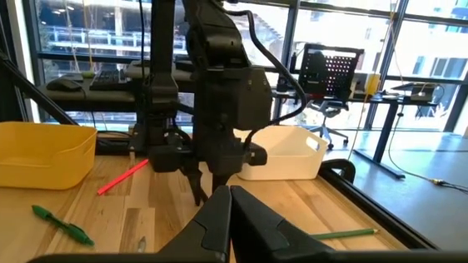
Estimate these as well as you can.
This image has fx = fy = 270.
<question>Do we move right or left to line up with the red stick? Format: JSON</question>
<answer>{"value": "left"}</answer>
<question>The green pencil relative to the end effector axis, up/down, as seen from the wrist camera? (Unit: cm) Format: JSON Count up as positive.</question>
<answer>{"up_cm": -20.6}</answer>
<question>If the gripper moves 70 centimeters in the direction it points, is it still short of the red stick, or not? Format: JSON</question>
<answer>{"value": false}</answer>
